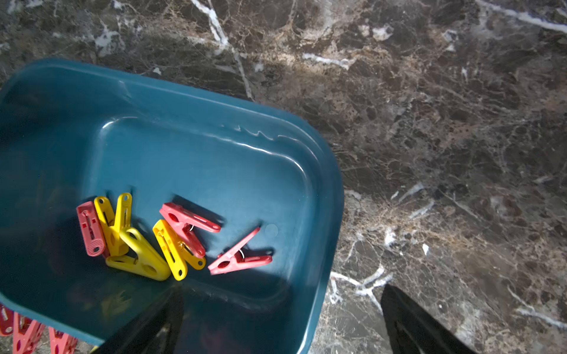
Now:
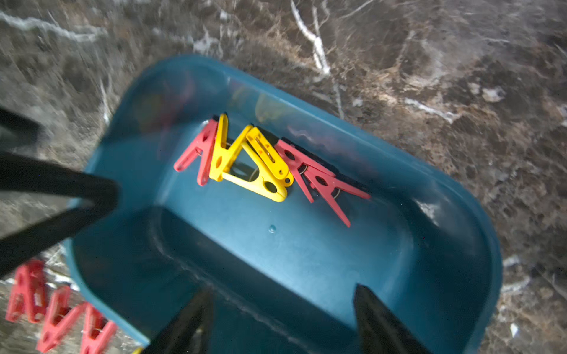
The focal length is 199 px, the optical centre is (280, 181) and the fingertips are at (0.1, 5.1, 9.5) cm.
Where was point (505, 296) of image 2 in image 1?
[415, 221]
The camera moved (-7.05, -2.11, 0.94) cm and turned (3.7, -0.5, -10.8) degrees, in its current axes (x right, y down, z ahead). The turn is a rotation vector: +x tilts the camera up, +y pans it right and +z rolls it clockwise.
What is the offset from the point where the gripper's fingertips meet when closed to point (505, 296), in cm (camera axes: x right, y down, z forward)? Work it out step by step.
Same point in image 1: (415, 221)
Lens distortion: small
Without the rotation = (415, 221) rotated by (-3.7, 0.5, 10.8) degrees = (409, 260)
Shift in x = 409 - 505 = -96 px
Pixels from centre = 409 - 280 = 129 px
Depth = (focal length × move right - pixels from centre × move ahead) / shift = (199 × (-7.05) - 129 × 0.94) / (-96) = (-1402.95 - 121.26) / (-96) = -1524.21 / (-96) = 15.9 cm
Right of the camera ≈ 18.1 cm
Down from the camera ≈ 8.6 cm
From the fingertips = (right, down, depth) - fingertips = (18.1, 8.6, 15.9) - (0.1, 5.1, 9.5) = (18.0, 3.5, 6.4) cm
Would the fingertips close on that exact spot? no
